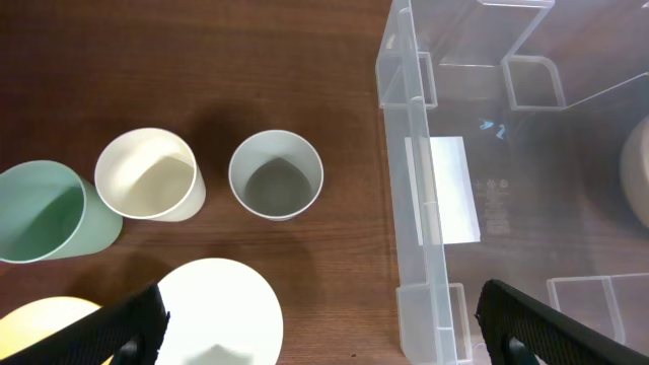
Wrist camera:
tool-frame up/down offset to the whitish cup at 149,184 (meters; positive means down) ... +0.071
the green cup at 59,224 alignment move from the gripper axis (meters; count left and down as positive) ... [+0.254, +0.100]
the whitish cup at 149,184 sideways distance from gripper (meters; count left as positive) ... +0.175
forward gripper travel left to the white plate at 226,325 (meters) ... 0.148
